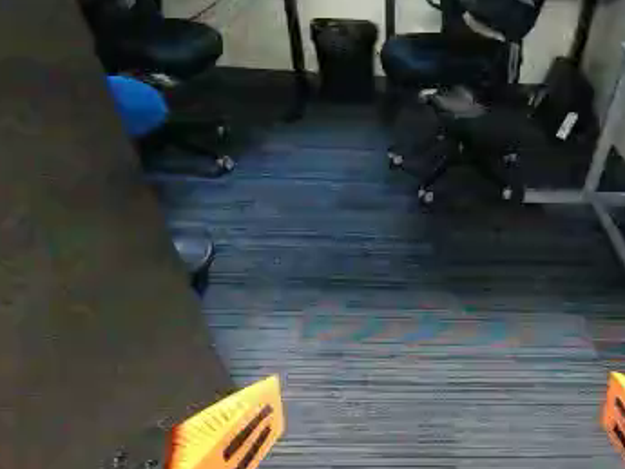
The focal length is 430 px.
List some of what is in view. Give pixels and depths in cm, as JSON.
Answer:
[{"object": "blue seat", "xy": [134, 105], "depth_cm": 127.5}, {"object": "black bin", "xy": [345, 55], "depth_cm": 263.5}]

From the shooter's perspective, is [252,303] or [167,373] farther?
[252,303]

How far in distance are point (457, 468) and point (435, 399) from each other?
19.3 centimetres

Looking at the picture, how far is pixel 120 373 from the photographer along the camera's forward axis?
0.717 metres

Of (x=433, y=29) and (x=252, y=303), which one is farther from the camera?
(x=433, y=29)

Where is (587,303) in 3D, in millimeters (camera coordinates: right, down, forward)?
(904, 220, 1255)

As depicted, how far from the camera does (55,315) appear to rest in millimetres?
611

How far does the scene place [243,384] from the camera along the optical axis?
121.8 centimetres

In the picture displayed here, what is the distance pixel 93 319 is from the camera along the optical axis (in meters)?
0.672

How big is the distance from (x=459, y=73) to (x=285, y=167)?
0.932m

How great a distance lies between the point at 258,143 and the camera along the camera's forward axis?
240.0 cm

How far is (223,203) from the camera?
196.6 centimetres

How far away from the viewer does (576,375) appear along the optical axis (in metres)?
1.048

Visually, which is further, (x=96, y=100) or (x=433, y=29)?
(x=433, y=29)

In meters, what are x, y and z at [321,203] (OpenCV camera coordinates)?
(0.046, -0.126, 1.909)

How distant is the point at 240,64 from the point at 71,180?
2659 mm

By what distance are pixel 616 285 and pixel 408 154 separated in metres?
1.202

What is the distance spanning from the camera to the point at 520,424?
3.179 feet
